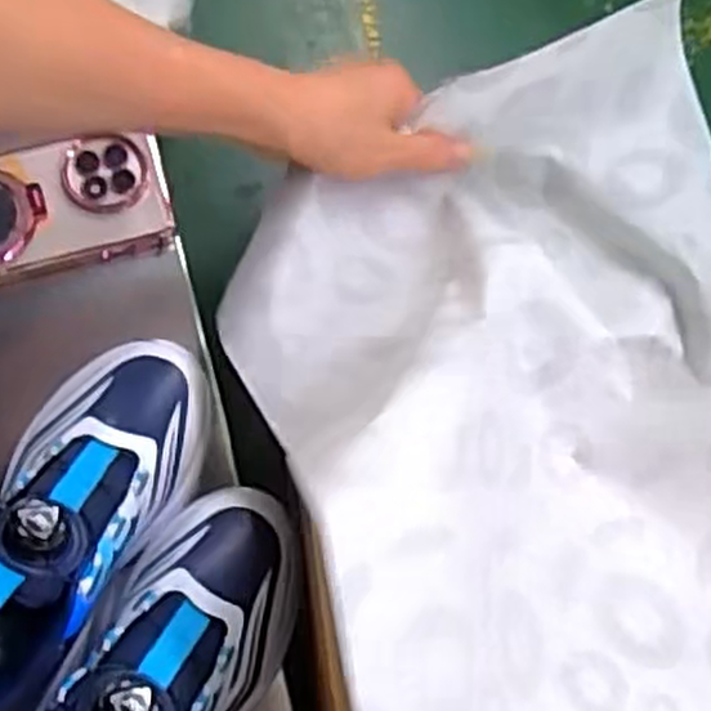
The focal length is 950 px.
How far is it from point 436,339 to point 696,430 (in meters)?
0.148

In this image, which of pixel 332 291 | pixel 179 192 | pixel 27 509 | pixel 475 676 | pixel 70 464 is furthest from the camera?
pixel 179 192

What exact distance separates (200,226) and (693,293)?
0.295 m

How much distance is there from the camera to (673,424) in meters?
0.489

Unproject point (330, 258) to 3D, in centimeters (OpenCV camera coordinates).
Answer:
(-1.5, -4.9, 50.5)

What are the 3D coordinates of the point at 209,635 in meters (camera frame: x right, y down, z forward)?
(-0.070, 0.135, 0.440)

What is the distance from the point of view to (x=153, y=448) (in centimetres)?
47.2

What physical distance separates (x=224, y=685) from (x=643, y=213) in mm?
308

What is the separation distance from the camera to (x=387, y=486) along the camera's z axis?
37.2 centimetres

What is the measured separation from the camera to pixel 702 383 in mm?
491

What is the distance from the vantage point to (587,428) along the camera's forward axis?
19.94 inches

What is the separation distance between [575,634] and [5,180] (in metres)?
0.402

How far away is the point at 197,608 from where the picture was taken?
44.5 centimetres

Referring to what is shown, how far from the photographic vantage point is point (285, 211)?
50.7 cm

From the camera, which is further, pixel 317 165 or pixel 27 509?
pixel 317 165

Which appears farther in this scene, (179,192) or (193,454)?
(179,192)

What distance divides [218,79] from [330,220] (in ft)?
0.350

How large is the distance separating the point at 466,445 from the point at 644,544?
14.9 centimetres

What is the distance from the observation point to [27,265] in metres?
0.546

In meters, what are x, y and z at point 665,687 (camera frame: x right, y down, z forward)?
(0.147, 0.161, 0.465)

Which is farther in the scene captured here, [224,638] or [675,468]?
[675,468]

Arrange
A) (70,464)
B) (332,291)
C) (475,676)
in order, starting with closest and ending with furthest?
(475,676)
(70,464)
(332,291)

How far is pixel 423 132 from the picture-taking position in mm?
525
